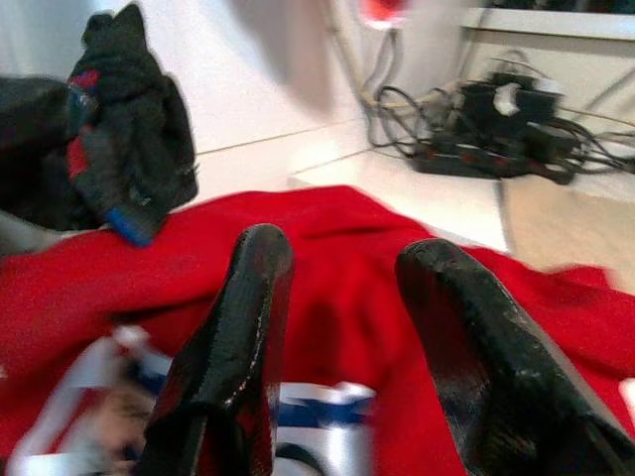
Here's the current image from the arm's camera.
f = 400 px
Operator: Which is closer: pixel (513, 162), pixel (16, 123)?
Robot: Pixel (16, 123).
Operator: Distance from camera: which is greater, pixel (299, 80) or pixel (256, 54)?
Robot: Pixel (299, 80).
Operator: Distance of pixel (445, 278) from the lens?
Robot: 75 mm.
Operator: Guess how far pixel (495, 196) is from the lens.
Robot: 507 mm.
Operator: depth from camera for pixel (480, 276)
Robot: 73 mm.
